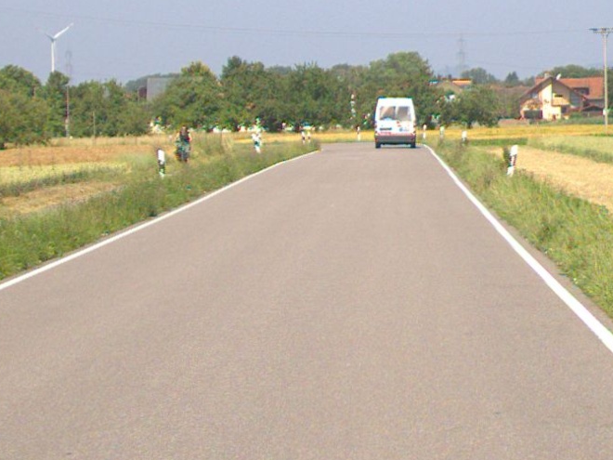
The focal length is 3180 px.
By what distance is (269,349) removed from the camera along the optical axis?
21037 mm

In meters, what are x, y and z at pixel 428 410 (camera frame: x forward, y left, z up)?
(16.93, -0.65, -0.95)

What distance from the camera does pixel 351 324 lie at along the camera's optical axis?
23.8 metres

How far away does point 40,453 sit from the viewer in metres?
15.1

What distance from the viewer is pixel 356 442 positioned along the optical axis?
1513 centimetres

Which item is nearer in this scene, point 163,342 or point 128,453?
point 128,453

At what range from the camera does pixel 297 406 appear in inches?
673

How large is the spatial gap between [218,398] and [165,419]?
105 centimetres

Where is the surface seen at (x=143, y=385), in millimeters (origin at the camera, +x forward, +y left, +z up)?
(18778, 954, -903)

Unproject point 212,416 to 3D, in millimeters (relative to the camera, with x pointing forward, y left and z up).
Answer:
(16451, 486, -956)

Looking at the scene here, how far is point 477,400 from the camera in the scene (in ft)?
57.1

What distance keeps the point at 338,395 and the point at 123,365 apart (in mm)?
2990

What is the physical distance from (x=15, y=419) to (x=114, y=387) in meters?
1.57

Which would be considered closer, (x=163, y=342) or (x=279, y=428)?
(x=279, y=428)

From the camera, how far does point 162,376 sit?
19422 mm

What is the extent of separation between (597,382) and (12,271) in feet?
50.4

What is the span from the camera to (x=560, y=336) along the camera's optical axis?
22.6 metres

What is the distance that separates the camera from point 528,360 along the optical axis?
2014 cm

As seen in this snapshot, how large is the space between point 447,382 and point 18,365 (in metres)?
3.65

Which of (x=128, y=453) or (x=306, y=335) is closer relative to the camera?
(x=128, y=453)

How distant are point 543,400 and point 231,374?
2.58 metres
